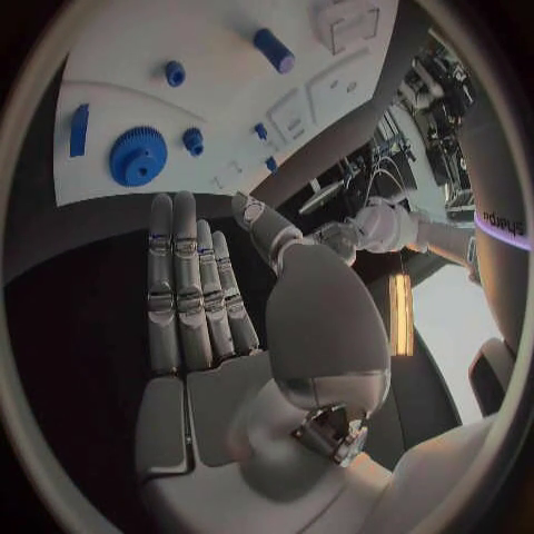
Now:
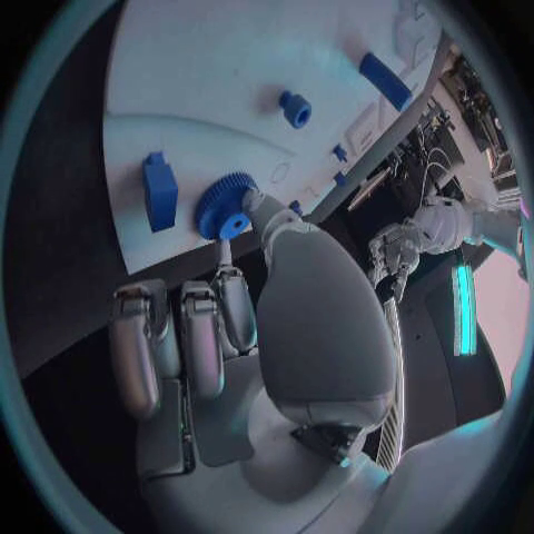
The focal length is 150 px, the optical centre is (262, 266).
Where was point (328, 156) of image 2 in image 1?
[250, 134]
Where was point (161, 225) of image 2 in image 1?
[75, 152]
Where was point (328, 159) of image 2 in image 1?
[251, 137]
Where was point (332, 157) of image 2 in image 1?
[254, 136]
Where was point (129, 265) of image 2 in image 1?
[58, 197]
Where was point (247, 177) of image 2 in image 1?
[153, 133]
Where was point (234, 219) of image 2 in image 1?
[137, 164]
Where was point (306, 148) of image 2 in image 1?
[216, 116]
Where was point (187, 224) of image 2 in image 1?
[104, 168]
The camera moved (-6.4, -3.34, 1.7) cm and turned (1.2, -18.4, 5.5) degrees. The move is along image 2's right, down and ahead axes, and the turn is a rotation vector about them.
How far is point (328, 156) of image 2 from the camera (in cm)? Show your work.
In image 1: (250, 134)
Lens distortion: too large to triangulate
Depth by eye ≈ 17.5 cm
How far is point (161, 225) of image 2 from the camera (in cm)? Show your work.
In image 1: (75, 152)
Lens distortion: too large to triangulate
Depth by eye ≈ 6.4 cm
